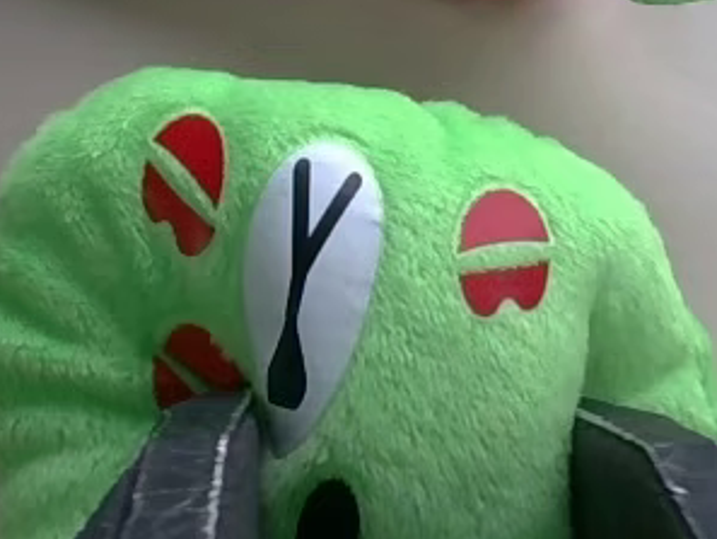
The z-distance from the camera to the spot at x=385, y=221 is 93 mm.
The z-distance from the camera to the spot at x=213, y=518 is 69 mm.
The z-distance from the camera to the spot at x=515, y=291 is 92 mm.
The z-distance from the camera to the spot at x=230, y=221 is 97 mm.
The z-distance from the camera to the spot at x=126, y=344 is 101 mm.
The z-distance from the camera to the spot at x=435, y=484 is 84 mm.
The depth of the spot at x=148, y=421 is 100 mm.
